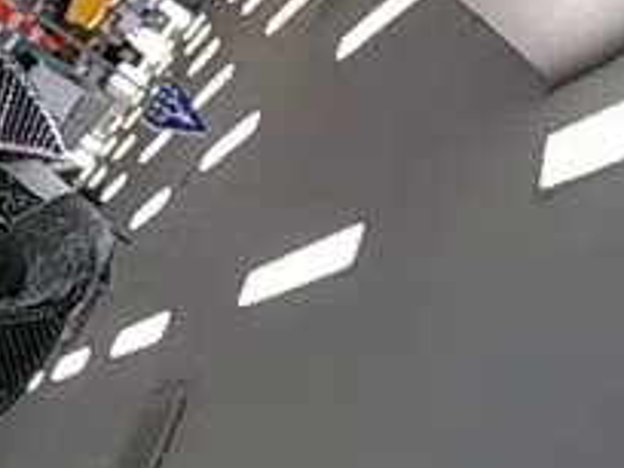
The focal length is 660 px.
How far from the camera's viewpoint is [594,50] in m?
2.66

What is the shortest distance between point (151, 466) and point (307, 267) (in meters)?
1.50

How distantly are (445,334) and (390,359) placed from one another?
0.29 m

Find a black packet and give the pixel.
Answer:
(29, 255)

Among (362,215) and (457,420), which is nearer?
(457,420)

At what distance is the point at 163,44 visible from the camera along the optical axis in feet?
32.73

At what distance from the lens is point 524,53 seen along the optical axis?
2764 millimetres

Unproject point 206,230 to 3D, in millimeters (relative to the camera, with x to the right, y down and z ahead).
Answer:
(-884, -25, 5473)

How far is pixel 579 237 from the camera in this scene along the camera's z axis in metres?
2.25

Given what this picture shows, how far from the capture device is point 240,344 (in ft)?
12.75

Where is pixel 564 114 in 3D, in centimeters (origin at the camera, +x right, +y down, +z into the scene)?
(100.8, -48.0, 271.2)

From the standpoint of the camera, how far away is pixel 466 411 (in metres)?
2.18

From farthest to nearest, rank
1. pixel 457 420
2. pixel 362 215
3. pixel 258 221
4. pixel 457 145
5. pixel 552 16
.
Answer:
pixel 258 221 > pixel 362 215 > pixel 457 145 > pixel 552 16 > pixel 457 420

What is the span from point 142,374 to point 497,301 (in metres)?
3.13

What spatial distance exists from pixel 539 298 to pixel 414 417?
0.60 meters

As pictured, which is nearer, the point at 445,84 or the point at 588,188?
the point at 588,188

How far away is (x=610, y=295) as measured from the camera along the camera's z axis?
1995 mm

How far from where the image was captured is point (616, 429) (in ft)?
5.68
